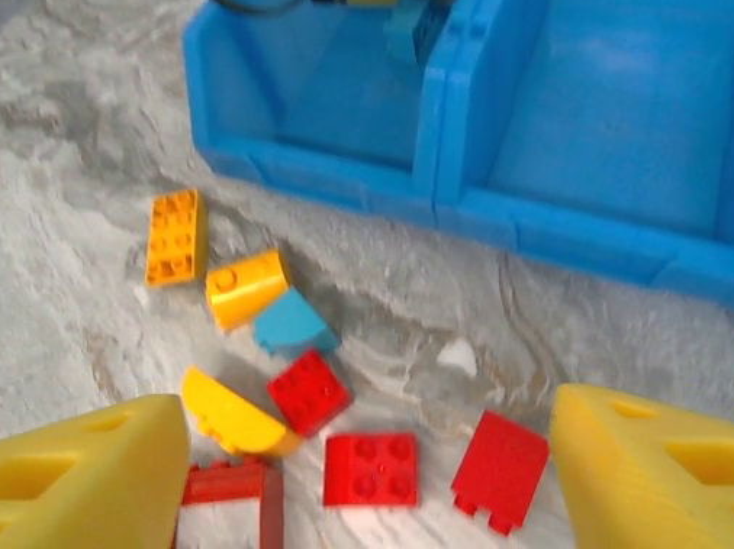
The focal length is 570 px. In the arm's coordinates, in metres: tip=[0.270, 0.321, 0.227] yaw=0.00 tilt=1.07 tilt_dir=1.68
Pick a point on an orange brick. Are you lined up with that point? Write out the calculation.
Orange brick: pixel (173, 238)
Going straight down, the gripper lands at: (461, 533)
Gap right in the image ≈ -0.158 m
Gap up in the image ≈ 0.163 m
Image right, in the arm's axes = (cos(yaw), sin(yaw)) = (cos(0.00), sin(0.00)) = (1.000, 0.000)
Image up, in the arm's axes = (-sin(yaw), cos(yaw)) = (0.000, 1.000)
Move = gap right × image right + gap up × image up = -0.158 × (1.000, 0.000) + 0.163 × (0.000, 1.000) = (-0.158, 0.163) m
Goal = tip + move = (0.270, 0.321) + (-0.158, 0.163) = (0.112, 0.484) m
Distance to move = √((-0.158)² + 0.163²) = 0.227 m
Lined up (within 0.02 m)? 0.227 ≥ 0.02, so no
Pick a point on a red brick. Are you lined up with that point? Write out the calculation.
Red brick: pixel (306, 391)
Going straight down, the gripper lands at: (461, 533)
Gap right in the image ≈ -0.070 m
Gap up in the image ≈ 0.063 m
Image right, in the arm's axes = (cos(yaw), sin(yaw)) = (cos(0.00), sin(0.00)) = (1.000, 0.000)
Image up, in the arm's axes = (-sin(yaw), cos(yaw)) = (0.000, 1.000)
Move = gap right × image right + gap up × image up = -0.070 × (1.000, 0.000) + 0.063 × (0.000, 1.000) = (-0.070, 0.063) m
Goal = tip + move = (0.270, 0.321) + (-0.070, 0.063) = (0.200, 0.384) m
Distance to move = √((-0.070)² + 0.063²) = 0.094 m
Lined up (within 0.02 m)? 0.094 ≥ 0.02, so no
